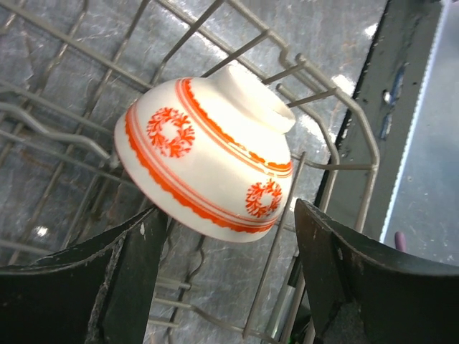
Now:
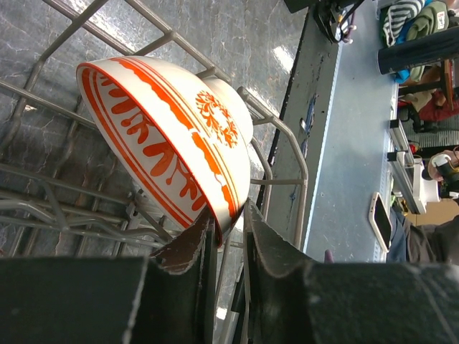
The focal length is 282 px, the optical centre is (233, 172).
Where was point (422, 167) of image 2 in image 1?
out of view
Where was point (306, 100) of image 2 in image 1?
[392, 69]
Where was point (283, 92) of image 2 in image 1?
[362, 59]
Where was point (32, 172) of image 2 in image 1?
[101, 120]
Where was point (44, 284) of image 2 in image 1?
on the gripper
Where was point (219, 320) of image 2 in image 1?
[274, 291]
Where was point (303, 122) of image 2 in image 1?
[387, 94]
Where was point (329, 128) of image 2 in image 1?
[423, 103]
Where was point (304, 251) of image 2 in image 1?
[381, 240]
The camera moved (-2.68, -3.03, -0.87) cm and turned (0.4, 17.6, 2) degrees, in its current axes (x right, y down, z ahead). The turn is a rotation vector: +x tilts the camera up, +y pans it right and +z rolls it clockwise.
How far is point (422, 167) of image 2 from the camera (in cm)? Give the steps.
Same point in image 1: out of view, so can't triangulate
Estimated depth ≈ 93.2 cm
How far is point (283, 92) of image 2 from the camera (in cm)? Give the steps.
Same point in image 1: (362, 59)
Lens distortion: small
Corrected for the turn = (362, 59) rotated by (-0.4, -17.6, -2) degrees = (264, 68)
Parallax in y = 68 - 92 = -24 px
Pixels from centre = 68 - 172 = -104 px
Depth = (focal length * move down - pixels from centre * move ahead) / parallax = (282 * (-3.03) - (-104) * (-0.87)) / (-24) = (-854.46 - 90.48) / (-24) = -944.94 / (-24) = 39.4 cm
